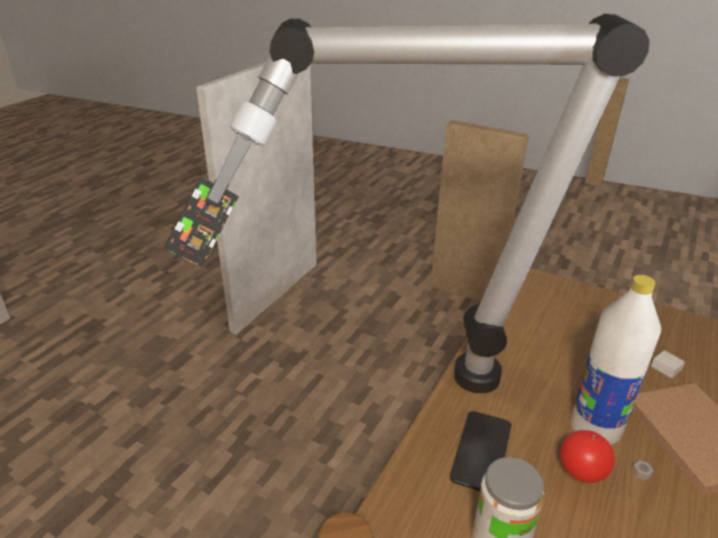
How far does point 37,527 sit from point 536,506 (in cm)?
144.7

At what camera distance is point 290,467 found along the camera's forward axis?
1.78m

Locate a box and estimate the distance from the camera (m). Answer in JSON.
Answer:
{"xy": [200, 224], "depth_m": 0.899}

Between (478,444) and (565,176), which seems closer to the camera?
(565,176)

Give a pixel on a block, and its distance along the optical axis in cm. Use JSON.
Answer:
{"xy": [668, 363], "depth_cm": 115.8}

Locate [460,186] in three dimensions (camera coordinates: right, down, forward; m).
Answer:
(0.392, -0.319, 2.286)

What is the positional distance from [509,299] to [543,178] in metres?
0.22

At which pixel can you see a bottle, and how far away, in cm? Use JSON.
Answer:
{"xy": [617, 362], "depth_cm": 91.9}

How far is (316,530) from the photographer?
1611 millimetres

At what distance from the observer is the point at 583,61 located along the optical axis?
811mm

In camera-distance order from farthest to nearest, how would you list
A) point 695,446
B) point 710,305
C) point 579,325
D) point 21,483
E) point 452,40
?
point 710,305, point 21,483, point 579,325, point 695,446, point 452,40

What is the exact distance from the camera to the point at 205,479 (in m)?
1.75

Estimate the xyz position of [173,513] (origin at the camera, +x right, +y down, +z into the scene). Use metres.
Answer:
(-0.517, 0.683, 1.648)

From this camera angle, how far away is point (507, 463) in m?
0.80

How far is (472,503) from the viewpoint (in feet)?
3.00

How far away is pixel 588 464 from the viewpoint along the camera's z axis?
35.73 inches

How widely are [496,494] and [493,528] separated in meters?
0.06

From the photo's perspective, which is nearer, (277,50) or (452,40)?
(452,40)

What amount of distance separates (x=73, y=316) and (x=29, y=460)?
2.375ft

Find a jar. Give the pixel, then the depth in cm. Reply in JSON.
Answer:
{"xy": [508, 500], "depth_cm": 74.9}

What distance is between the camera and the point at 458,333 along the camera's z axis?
7.633ft
